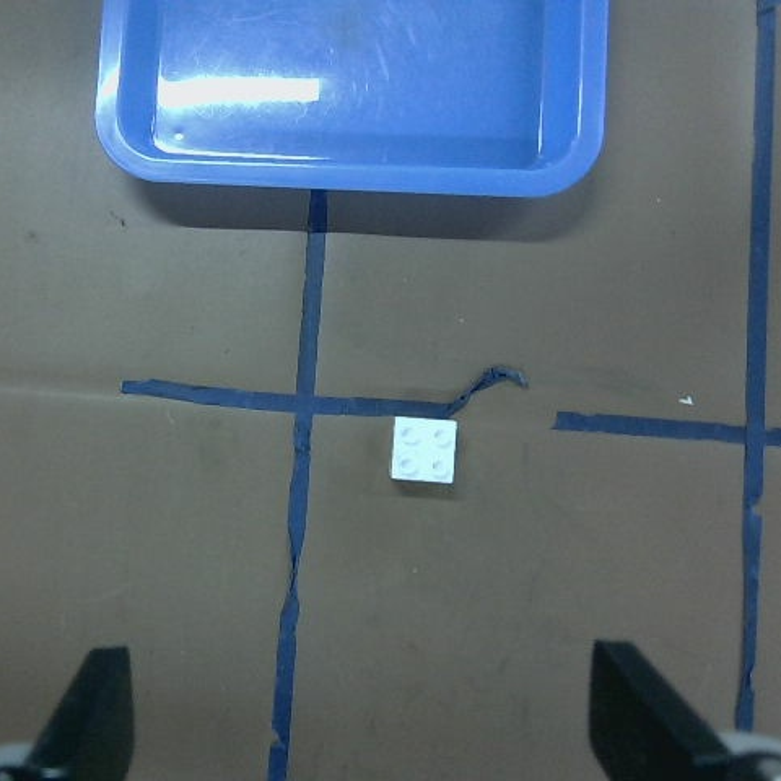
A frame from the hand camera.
[request] Assuming the white block near <422, 440> stays put, should the blue tray near <404, 96> be carried down or up in the picture to reach it?
[reply] down
[request] Judging by the photo, is the white block near <422, 440> left of the gripper fingertips or right of them?
[reply] right
[request] Suppose the gripper slides to the right. Is it moving away from the blue tray near <404, 96>? Answer yes or no.
[reply] no
